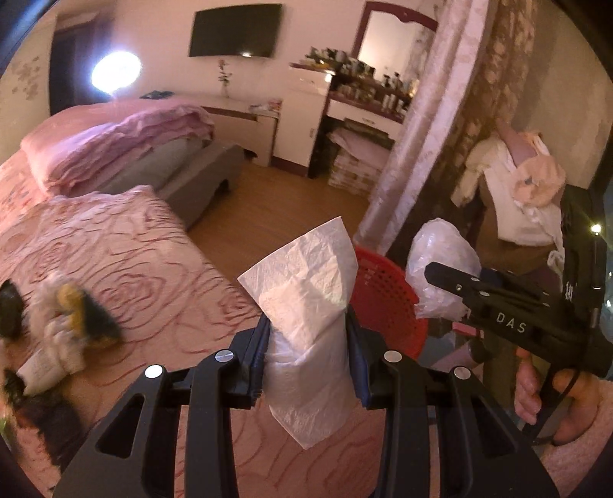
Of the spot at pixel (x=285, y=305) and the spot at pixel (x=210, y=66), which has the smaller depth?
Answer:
The spot at pixel (x=285, y=305) is nearer.
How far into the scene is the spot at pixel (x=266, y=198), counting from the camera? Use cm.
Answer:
138 cm, roughly.
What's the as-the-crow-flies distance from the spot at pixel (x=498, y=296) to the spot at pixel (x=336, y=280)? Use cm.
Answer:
Approximately 10 cm.
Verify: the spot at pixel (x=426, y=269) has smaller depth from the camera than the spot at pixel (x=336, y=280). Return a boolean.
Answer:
False
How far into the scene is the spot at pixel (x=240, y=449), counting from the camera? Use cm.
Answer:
Its depth is about 12 cm.
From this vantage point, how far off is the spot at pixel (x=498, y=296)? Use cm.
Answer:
Depth: 11 cm.
